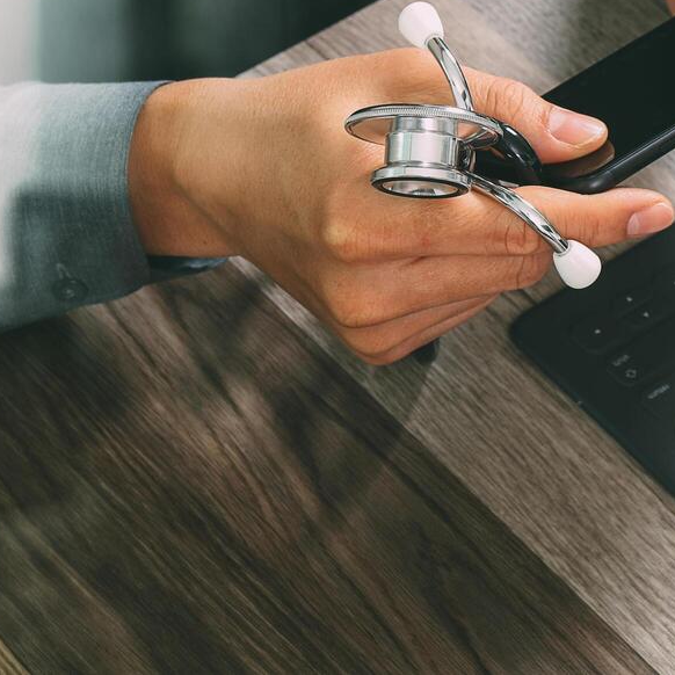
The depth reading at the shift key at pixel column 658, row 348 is 76 centimeters.
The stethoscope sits 67 centimeters from the camera.
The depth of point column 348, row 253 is 70 centimeters.
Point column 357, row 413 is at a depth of 75 centimeters.
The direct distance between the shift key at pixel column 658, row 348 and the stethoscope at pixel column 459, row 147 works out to 13 centimeters.
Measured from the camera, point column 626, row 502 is 74 centimeters away.
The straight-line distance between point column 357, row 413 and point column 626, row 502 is 9 centimeters.
